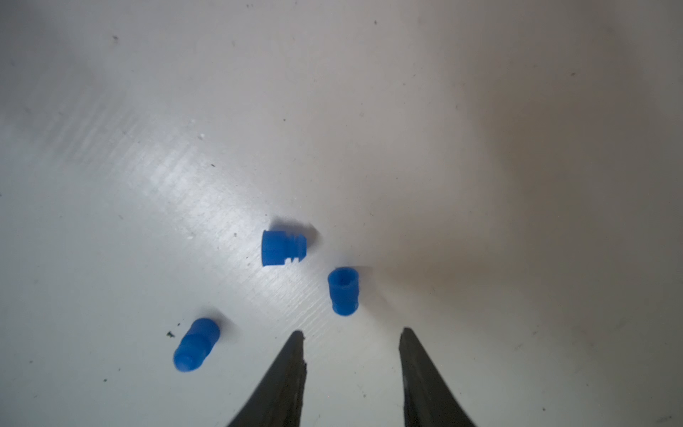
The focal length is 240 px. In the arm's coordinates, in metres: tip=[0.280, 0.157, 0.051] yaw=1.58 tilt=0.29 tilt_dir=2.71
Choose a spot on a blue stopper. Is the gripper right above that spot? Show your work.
Blue stopper: pixel (200, 338)
Spot straight below the gripper: (341, 305)
Offset right in the picture: about -0.072 m
Offset up in the picture: about -0.016 m
Picture right, in the arm's axes = (cos(yaw), sin(yaw)) = (cos(1.58), sin(1.58)) = (-0.009, 1.000)
Picture up, in the arm's axes = (-sin(yaw), cos(yaw)) = (-1.000, -0.009)
Move = offset right * picture right + offset up * picture up = -0.072 * (-0.009, 1.000) + (-0.016) * (-1.000, -0.009) = (0.017, -0.072) m
Goal = tip + move = (0.280, 0.157) + (0.017, -0.072) = (0.297, 0.085) m
Distance to move = sqrt(0.017^2 + (-0.072)^2) = 0.074 m
Lined up (within 0.02 m)? 0.074 >= 0.02, so no
